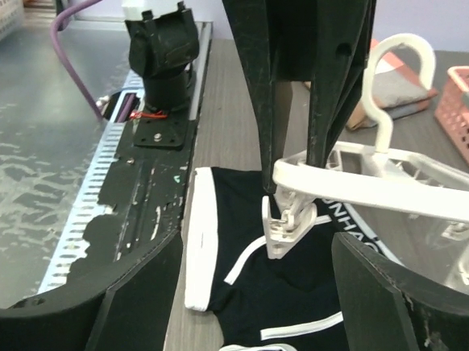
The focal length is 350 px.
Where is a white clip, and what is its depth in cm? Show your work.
Pixel: (284, 233)
Edge pixels: (263, 227), (312, 227)
Size in pixels = 312 - 263 = 49 px
Physical size: about 2.8 cm
Depth = focal length * physical size / size in pixels = 350 * 2.8 / 49 = 20.0 cm
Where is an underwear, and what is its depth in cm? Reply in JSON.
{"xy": [271, 299], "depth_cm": 34.6}
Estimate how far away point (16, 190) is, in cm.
41.9
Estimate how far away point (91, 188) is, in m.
0.429
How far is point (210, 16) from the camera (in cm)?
72.7
